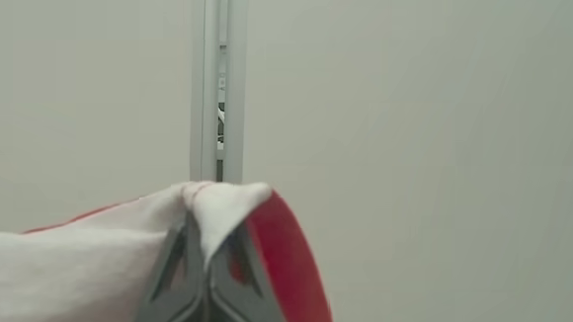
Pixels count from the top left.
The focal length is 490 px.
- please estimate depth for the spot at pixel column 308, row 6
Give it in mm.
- Its depth is about 656 millimetres.
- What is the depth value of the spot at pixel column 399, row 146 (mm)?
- Approximately 624 millimetres.
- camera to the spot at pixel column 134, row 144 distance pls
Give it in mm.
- I'd say 702 millimetres.
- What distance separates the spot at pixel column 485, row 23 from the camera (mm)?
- Depth: 603 millimetres.
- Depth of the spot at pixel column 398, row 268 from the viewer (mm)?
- About 618 millimetres.
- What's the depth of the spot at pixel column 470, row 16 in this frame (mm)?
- 608 millimetres, roughly.
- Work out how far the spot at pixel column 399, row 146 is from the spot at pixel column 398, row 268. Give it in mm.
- Roughly 148 millimetres.
